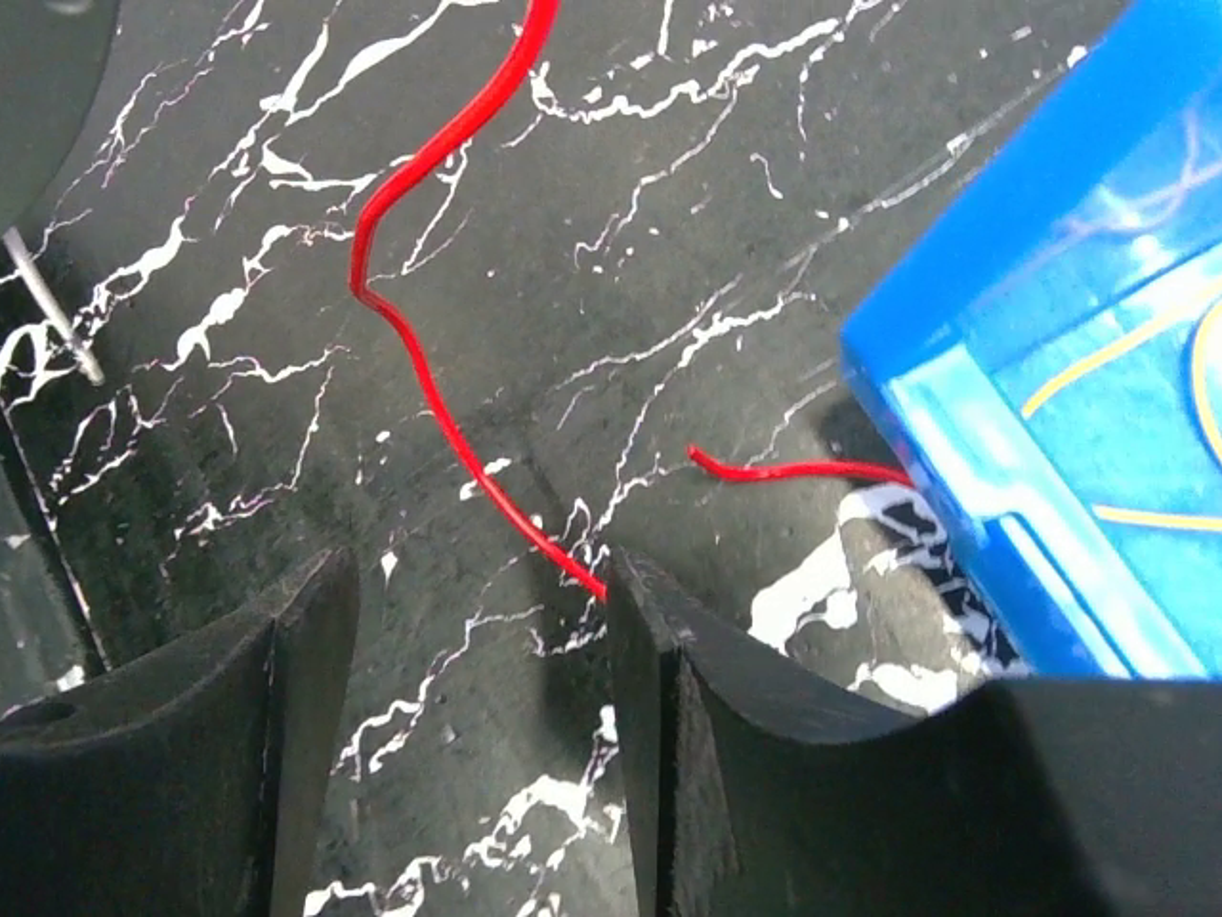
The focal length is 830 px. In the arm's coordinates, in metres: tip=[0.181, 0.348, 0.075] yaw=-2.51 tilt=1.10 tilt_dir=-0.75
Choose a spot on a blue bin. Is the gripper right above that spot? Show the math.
Blue bin: at (1089, 333)
Where the gripper would land: (571, 581)
Gap right in the picture: about 0.114 m
Gap up in the picture: about 0.046 m
Picture right, in the arm's axes = (cos(yaw), sin(yaw)) = (cos(-2.51), sin(-2.51)) = (-0.807, -0.590)
Picture up, in the arm's axes = (-sin(yaw), cos(yaw)) = (0.590, -0.807)
Move = gap right * picture right + gap up * picture up = 0.114 * (-0.807, -0.590) + 0.046 * (0.590, -0.807) = (-0.065, -0.104) m
Target = tip + move = (0.181, 0.348) + (-0.065, -0.104) = (0.116, 0.244) m
Length of the move = sqrt((-0.065)^2 + (-0.104)^2) = 0.123 m
Lined up (within 0.02 m)? 0.123 >= 0.02, so no
